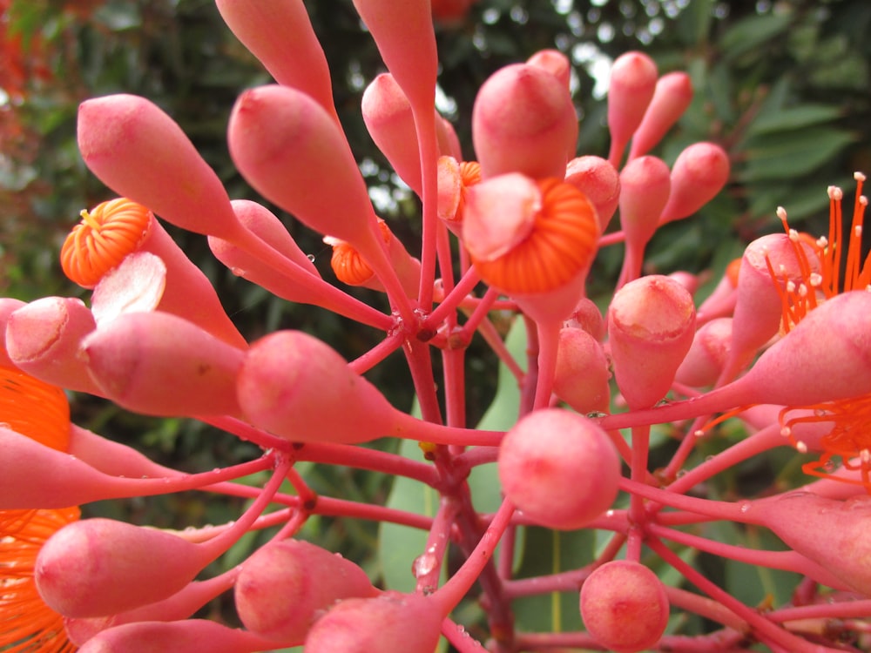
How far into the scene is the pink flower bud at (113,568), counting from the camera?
About 10.2 cm.
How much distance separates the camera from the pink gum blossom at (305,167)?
About 10.1 cm.
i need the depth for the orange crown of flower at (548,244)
About 9.2 cm.
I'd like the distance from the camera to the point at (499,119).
About 9.6 cm.
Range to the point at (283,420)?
About 9.5 cm.
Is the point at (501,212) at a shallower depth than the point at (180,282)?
Yep.
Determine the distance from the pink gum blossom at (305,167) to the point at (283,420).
About 2.3 cm.
